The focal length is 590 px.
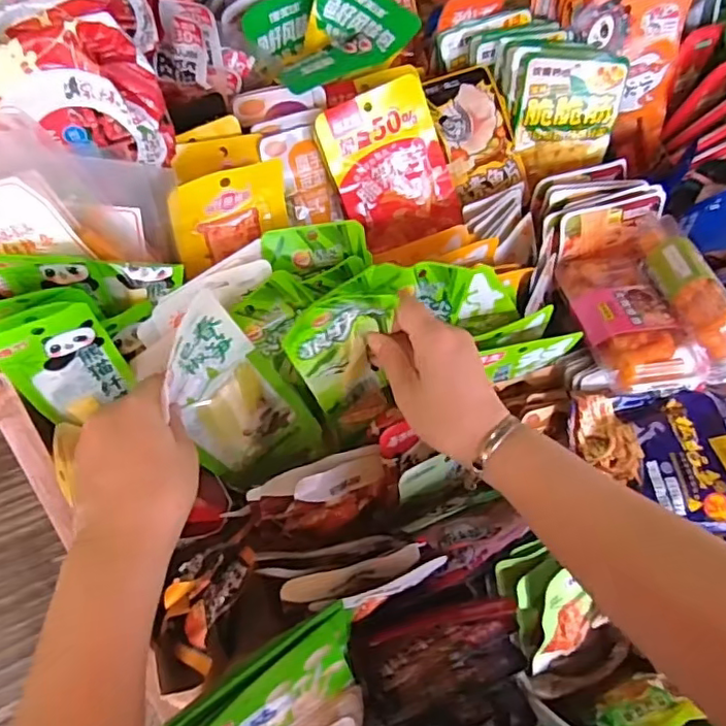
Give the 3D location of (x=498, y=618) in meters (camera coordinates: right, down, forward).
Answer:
(0.099, 0.187, 0.436)

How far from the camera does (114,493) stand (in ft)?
0.977

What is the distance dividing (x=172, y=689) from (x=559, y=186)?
504 millimetres

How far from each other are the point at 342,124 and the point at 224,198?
0.136 meters

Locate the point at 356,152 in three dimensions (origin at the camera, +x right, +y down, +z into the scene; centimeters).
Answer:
(-0.6, -17.8, 50.2)

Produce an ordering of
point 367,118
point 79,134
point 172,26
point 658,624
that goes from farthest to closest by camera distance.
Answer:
point 367,118 → point 172,26 → point 79,134 → point 658,624

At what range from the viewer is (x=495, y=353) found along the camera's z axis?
0.430 m

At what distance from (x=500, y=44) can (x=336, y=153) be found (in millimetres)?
198

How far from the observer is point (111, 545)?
289 mm

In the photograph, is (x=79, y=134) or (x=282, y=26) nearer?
(x=79, y=134)

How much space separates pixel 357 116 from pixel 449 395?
0.266 m

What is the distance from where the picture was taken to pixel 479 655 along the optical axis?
427 millimetres

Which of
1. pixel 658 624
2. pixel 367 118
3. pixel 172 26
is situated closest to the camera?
pixel 658 624

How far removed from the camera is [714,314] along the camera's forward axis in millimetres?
443

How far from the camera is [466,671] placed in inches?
16.72

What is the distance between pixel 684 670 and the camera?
0.287 metres

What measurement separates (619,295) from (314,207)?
264mm

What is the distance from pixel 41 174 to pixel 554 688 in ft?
1.717

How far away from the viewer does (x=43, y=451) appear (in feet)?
1.225

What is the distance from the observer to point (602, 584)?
0.316 meters

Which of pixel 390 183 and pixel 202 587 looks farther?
pixel 390 183

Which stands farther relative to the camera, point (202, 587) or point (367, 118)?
point (367, 118)

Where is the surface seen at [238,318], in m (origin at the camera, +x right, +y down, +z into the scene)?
(-0.086, -0.031, 0.412)
